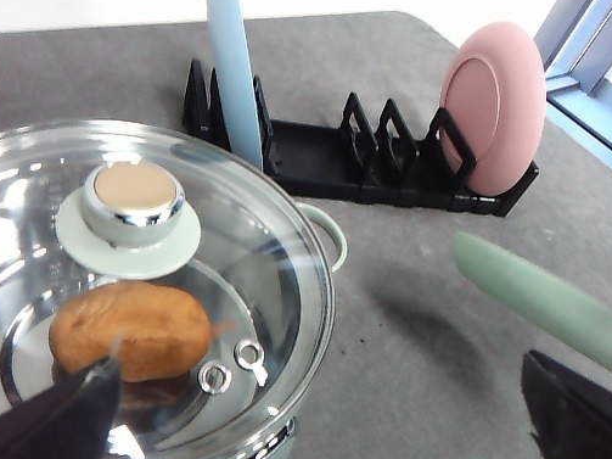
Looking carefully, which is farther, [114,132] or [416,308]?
[416,308]

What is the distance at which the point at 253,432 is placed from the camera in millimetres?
273

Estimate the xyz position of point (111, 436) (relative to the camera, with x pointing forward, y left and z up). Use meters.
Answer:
(0.104, 0.036, -0.038)

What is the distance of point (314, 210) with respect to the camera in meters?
0.42

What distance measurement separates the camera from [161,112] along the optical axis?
2.134 ft

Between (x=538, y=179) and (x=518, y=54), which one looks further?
(x=538, y=179)

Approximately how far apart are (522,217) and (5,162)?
604mm

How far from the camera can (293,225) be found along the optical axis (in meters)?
0.38

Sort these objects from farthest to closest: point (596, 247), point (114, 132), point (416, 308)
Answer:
1. point (596, 247)
2. point (416, 308)
3. point (114, 132)

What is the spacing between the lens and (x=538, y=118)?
0.56 meters

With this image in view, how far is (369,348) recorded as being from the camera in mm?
498

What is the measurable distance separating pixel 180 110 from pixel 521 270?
0.44 meters

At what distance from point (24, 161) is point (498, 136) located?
0.45m

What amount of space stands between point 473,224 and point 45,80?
52.3cm

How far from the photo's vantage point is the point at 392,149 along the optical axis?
690mm

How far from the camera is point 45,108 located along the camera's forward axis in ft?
1.96

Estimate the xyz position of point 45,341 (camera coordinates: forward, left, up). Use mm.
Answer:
(380, 174, -75)

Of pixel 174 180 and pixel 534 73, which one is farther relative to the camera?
pixel 534 73

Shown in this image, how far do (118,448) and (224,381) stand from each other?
6.23 inches

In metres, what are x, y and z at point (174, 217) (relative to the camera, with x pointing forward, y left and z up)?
(0.279, 0.065, 0.006)

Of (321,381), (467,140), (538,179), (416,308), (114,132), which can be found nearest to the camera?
(114,132)

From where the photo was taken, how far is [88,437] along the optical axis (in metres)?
0.10

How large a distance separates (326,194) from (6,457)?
1.813 feet
